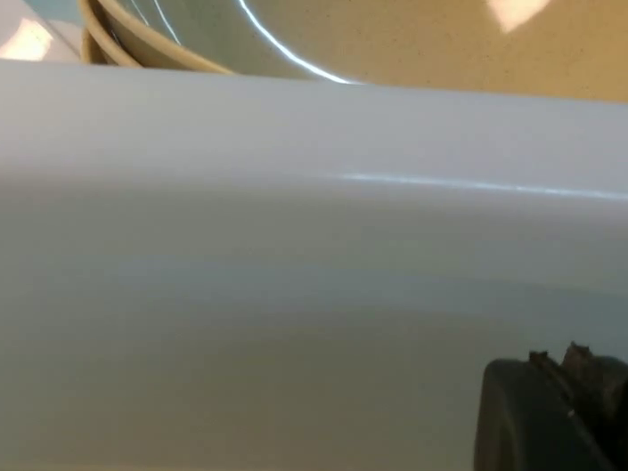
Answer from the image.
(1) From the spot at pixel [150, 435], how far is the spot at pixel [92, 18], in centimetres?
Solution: 11.5 cm
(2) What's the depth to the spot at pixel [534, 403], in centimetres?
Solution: 10.2 cm
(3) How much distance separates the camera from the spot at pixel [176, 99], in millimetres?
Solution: 134 mm
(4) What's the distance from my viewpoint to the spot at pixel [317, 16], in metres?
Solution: 0.349 m
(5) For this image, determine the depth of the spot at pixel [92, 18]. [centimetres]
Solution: 21.9 cm
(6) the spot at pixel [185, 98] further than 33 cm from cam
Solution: No
